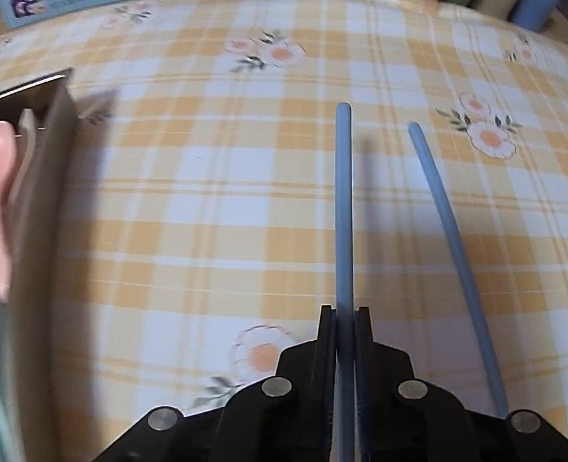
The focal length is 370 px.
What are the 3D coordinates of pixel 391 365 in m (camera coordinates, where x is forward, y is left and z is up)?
(0.083, -0.025, -0.033)

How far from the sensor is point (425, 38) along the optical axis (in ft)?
0.974

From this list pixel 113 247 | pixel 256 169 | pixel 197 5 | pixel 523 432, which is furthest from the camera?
pixel 197 5

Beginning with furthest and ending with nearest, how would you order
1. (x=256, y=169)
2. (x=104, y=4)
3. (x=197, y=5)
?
(x=104, y=4) > (x=197, y=5) > (x=256, y=169)

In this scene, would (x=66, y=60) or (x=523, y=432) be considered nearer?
(x=523, y=432)

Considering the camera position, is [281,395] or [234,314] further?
[234,314]

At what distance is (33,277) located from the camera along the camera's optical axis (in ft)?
0.502

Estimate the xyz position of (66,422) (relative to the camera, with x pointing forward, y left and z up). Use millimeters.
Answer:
(139, 110, -91)

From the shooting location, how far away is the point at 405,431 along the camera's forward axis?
0.210ft

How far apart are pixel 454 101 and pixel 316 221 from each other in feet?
0.517

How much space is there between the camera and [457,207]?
199 millimetres

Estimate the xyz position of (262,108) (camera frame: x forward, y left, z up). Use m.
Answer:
(0.241, 0.016, 0.082)

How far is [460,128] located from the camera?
235 millimetres

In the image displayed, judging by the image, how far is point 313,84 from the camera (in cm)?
25.6

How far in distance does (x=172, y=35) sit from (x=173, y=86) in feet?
0.279

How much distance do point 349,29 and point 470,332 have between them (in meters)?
0.276

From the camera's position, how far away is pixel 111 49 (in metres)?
0.293

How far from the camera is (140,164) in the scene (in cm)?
21.8

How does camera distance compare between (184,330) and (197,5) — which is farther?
(197,5)

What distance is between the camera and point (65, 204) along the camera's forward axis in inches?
7.98

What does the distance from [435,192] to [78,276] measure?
20.7 centimetres

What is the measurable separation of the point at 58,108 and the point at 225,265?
0.149 metres

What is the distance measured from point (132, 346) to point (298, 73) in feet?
0.713
